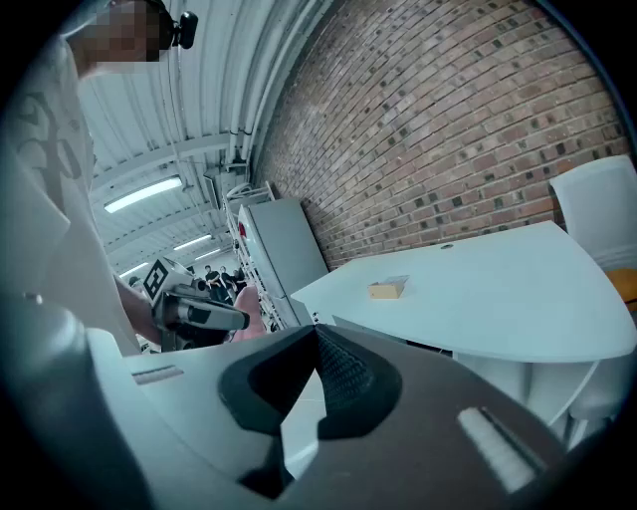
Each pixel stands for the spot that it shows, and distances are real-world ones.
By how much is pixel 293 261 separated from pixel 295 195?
77.3 centimetres

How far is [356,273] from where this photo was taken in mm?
815

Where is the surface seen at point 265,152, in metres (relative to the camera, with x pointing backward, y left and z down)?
(-1.799, 0.730, -1.394)

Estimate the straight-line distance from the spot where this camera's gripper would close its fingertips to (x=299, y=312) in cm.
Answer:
123.1

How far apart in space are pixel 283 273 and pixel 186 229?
3773 millimetres

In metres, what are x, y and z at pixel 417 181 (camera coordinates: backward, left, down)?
(-0.630, -0.498, -0.358)

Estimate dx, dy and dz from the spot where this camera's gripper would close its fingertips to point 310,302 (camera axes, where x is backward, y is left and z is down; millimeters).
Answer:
(-581, 30, 178)

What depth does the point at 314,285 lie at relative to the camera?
954mm

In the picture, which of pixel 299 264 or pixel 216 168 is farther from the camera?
pixel 216 168

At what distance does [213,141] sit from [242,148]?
0.39 metres

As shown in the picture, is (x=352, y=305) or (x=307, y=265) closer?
(x=352, y=305)

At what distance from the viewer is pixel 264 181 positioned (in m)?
2.17

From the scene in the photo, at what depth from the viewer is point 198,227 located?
3370 mm

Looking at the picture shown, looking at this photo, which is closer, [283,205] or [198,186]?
[283,205]

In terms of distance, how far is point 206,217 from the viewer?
3.27 m

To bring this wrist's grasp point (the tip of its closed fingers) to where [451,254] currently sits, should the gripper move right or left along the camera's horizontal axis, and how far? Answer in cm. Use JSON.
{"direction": "right", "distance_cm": 52.6}

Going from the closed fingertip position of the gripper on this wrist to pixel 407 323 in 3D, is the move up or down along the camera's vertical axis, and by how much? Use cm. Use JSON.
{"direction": "down", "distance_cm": 10.3}

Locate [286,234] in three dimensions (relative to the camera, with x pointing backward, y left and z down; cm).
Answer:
(-132.2, 28.4, -16.7)

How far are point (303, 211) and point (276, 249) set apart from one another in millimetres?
573

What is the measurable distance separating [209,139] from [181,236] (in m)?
3.18

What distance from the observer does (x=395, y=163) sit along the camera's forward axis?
2.221 feet

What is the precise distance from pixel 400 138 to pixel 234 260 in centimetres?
425.6

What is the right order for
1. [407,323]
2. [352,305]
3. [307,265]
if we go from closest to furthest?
[407,323]
[352,305]
[307,265]

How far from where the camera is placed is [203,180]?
2.30 meters

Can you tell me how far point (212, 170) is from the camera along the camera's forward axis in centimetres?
200.8

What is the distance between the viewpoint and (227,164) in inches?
73.00

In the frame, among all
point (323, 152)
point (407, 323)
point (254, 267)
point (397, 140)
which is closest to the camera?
point (407, 323)
